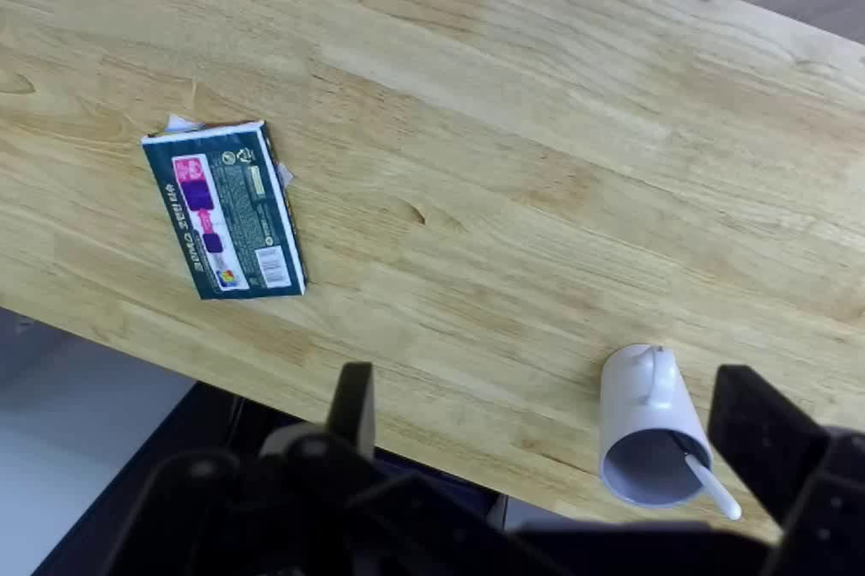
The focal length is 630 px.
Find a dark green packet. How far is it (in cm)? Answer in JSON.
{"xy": [223, 215], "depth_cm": 56.1}
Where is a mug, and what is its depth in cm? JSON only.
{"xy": [636, 395], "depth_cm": 50.7}
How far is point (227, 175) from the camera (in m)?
0.54
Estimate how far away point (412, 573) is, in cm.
8.5
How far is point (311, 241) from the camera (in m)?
0.59
